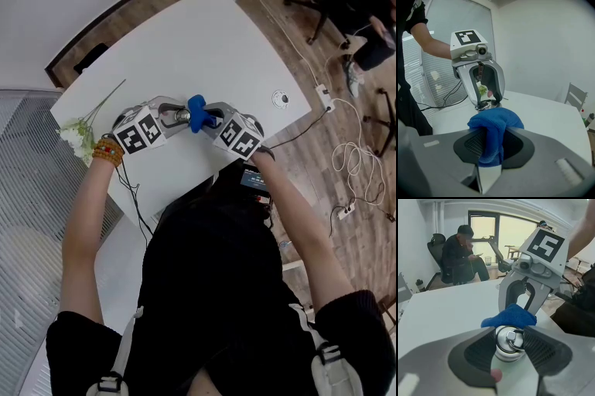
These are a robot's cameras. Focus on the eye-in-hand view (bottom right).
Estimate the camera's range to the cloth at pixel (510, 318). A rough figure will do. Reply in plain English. The cloth at pixel (510, 318) sits 12 centimetres from the camera.
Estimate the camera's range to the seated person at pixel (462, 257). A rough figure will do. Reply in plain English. The seated person at pixel (462, 257) sits 97 centimetres from the camera.
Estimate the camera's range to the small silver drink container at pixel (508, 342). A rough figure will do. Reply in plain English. The small silver drink container at pixel (508, 342) sits 11 centimetres from the camera.
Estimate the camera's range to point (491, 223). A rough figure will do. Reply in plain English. Point (491, 223) sits 179 centimetres from the camera.
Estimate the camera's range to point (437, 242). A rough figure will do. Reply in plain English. Point (437, 242) sits 89 centimetres from the camera.
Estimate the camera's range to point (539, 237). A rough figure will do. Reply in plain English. Point (539, 237) sits 11 centimetres from the camera.
